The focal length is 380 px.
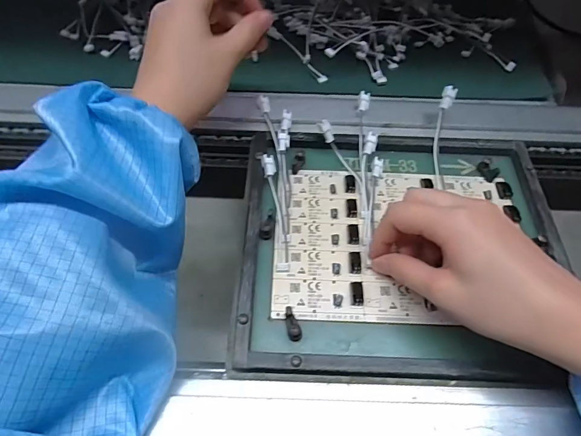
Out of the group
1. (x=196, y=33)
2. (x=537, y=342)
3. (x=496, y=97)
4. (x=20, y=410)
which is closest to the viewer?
(x=20, y=410)

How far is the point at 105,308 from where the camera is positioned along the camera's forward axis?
0.194m

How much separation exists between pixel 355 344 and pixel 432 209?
103 millimetres

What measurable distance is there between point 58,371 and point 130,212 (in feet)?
0.275

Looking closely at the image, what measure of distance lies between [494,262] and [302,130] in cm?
20.1

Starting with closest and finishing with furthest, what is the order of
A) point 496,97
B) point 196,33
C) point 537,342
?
point 537,342 → point 196,33 → point 496,97

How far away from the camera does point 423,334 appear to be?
0.260 metres

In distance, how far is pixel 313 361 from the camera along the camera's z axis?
0.789 ft

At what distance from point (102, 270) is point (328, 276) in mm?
152

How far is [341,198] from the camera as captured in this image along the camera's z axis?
12.36 inches

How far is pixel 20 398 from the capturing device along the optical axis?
0.567ft

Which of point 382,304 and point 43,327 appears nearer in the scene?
point 43,327

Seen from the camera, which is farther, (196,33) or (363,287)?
(363,287)

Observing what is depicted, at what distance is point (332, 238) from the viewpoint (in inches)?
11.66

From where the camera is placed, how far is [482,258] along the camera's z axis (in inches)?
8.21

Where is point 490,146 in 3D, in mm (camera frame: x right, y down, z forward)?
(175, -63, 334)

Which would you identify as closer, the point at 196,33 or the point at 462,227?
the point at 462,227

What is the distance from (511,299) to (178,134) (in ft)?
0.673

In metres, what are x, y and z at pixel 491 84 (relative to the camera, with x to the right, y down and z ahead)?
(0.203, -0.135, 0.386)

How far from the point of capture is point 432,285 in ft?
0.747

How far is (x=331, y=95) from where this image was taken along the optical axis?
1.208 feet

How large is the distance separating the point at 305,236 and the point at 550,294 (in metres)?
0.160

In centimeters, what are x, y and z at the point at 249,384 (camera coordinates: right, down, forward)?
(-2.6, 10.6, 24.2)
